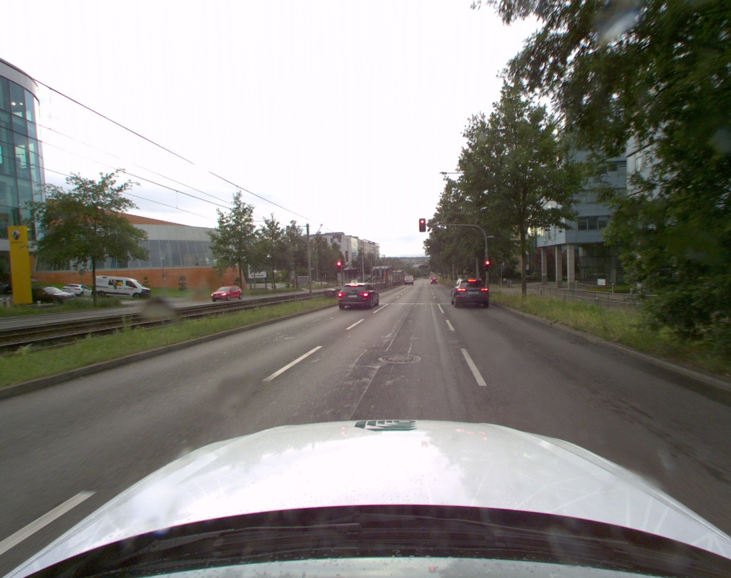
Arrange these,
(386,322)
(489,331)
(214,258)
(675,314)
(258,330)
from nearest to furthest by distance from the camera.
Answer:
(675,314) → (489,331) → (258,330) → (386,322) → (214,258)

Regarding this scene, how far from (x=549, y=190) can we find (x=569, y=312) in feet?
23.5

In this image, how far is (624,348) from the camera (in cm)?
739

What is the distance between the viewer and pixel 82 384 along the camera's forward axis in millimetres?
5801

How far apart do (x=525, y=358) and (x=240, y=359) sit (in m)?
5.54

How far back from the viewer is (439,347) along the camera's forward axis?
28.1 ft

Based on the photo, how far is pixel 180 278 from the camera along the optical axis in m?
57.4

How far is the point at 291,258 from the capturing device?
65428mm

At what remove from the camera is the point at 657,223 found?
21.0 feet

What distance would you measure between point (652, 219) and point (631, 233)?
1.83 feet

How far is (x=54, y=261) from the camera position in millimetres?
28290

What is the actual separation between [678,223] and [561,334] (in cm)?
491

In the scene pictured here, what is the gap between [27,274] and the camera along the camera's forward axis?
31.6m

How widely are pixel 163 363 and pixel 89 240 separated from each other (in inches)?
1091

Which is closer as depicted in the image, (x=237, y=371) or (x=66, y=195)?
(x=237, y=371)

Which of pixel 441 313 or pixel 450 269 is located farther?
pixel 450 269

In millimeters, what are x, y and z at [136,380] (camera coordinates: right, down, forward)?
(-3555, 1395, 5977)

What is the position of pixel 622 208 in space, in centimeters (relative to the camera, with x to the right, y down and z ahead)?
(515, -158, 716)

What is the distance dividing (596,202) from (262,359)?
8.02 metres

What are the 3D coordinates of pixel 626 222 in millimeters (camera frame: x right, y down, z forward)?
(5185, -1305, 7093)

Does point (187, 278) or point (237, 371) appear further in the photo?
point (187, 278)

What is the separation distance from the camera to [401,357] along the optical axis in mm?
7359

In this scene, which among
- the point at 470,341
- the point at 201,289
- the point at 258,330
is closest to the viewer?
the point at 470,341
